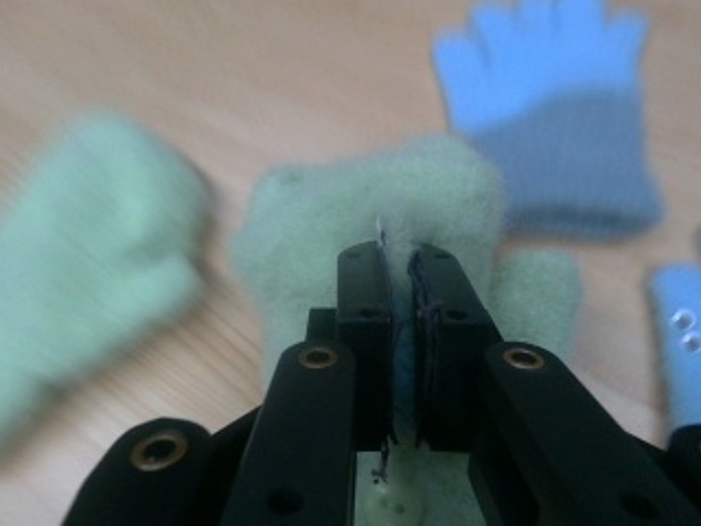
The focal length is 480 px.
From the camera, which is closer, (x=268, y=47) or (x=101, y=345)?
(x=101, y=345)

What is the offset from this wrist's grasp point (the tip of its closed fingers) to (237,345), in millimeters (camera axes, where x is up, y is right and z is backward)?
(-22, -47, -53)

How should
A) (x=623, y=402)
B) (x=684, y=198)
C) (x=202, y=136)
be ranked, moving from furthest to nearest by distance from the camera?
(x=202, y=136), (x=684, y=198), (x=623, y=402)

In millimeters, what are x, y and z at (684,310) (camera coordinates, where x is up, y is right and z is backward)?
(-16, 110, -158)

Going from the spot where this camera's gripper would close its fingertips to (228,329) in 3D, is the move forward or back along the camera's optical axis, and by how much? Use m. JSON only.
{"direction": "forward", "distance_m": 0.056}

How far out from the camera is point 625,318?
16.4 cm

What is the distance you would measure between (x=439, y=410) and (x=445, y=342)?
11 mm

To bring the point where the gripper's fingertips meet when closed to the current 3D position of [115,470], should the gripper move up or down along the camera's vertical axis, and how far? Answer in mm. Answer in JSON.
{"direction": "down", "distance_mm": 16}

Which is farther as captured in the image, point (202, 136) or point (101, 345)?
point (202, 136)

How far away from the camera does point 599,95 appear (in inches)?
7.79

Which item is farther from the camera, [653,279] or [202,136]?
[202,136]

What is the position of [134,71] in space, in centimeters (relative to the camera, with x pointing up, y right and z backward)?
(9.6, -10.8, -23.6)

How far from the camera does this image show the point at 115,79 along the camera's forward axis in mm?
233

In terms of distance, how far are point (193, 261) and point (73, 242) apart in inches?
1.62

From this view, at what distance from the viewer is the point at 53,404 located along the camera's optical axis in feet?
0.517

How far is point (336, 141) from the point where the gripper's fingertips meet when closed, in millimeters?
114

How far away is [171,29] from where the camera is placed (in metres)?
0.250

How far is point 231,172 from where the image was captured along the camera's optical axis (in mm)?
202

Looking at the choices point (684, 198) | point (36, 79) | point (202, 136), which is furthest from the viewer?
point (36, 79)

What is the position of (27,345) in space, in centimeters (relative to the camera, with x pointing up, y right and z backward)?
(-2.6, -10.4, -15.0)

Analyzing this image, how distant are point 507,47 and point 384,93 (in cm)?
6.1

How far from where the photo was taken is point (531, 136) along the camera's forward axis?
0.189 metres

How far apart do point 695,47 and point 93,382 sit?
0.981ft

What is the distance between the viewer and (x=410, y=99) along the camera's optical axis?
0.218 metres

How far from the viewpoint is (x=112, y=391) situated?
15.9cm

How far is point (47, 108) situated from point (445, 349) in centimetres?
23.8

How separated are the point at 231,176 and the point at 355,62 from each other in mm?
87
